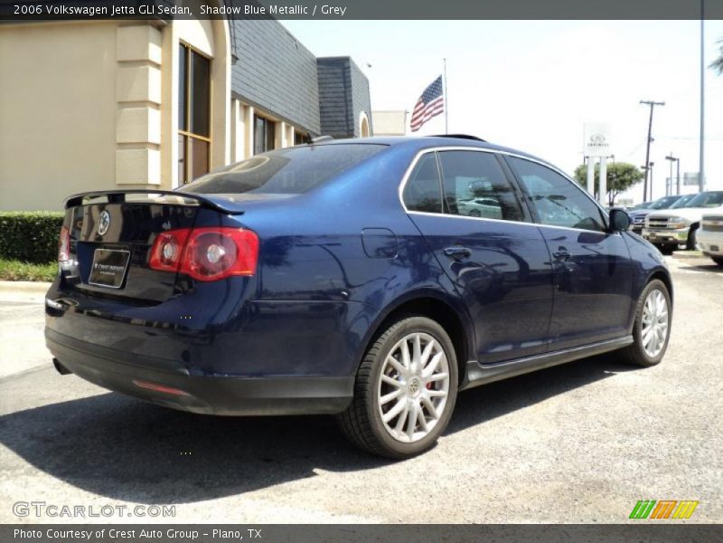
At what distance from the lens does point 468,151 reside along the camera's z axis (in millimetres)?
4324

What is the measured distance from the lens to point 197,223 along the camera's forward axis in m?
3.09

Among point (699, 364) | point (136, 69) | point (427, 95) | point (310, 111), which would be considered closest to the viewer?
point (699, 364)

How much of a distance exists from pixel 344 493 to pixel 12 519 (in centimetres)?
139

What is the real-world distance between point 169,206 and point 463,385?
1.90m

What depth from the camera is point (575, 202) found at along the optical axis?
512 cm

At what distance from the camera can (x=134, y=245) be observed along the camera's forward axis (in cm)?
330

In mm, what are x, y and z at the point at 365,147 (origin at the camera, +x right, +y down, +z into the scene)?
(23, -708, 4004)

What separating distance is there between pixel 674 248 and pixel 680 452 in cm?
1922

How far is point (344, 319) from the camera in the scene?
3.26m

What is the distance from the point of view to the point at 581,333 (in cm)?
482

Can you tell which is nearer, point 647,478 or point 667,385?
point 647,478

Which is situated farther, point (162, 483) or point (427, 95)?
point (427, 95)

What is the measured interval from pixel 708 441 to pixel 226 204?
297 centimetres

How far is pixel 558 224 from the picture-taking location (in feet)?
15.8

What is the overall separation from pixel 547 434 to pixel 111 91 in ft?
35.3

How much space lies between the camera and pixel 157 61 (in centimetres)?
1229

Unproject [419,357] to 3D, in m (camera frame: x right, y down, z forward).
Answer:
(0.31, 0.45, 3.65)

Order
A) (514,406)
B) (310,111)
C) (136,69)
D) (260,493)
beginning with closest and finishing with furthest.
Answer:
(260,493) → (514,406) → (136,69) → (310,111)

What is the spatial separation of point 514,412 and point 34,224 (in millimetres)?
9407

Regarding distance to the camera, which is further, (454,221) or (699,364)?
(699,364)

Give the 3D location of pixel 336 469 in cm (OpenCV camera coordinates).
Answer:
(-12, 99, 349)

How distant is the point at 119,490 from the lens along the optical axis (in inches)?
125
